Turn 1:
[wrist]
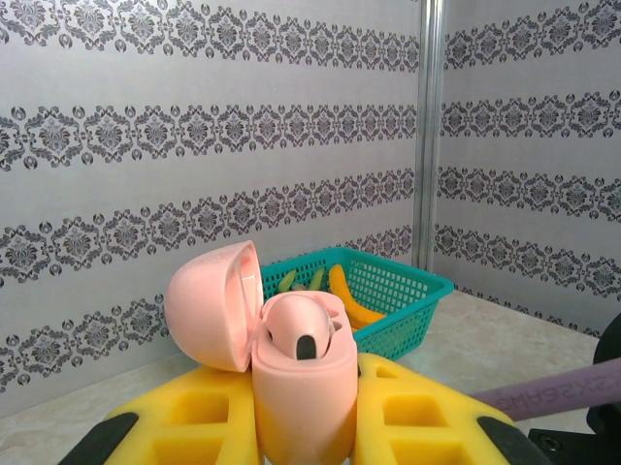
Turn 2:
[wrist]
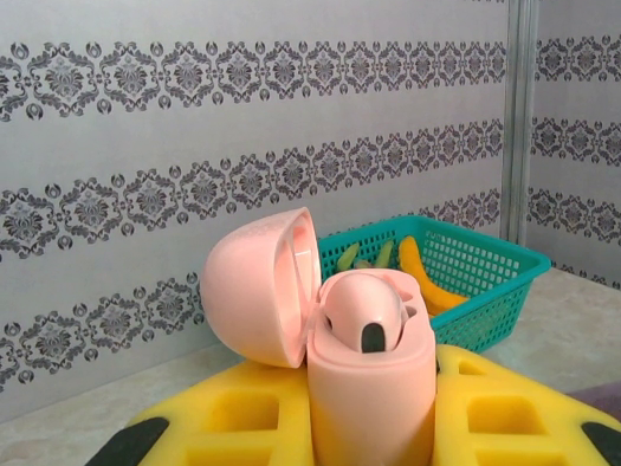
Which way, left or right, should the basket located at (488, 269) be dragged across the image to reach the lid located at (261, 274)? Left.
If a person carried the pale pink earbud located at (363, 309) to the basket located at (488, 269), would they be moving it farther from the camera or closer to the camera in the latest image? Farther.
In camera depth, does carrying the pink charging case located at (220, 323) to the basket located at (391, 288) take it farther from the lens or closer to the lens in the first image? Farther.
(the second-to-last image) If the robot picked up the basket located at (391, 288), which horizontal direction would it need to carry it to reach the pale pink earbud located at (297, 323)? Left.
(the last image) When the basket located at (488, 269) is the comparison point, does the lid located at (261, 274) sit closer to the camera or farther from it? Closer.
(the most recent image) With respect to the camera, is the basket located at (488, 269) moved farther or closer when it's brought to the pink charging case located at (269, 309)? Closer.
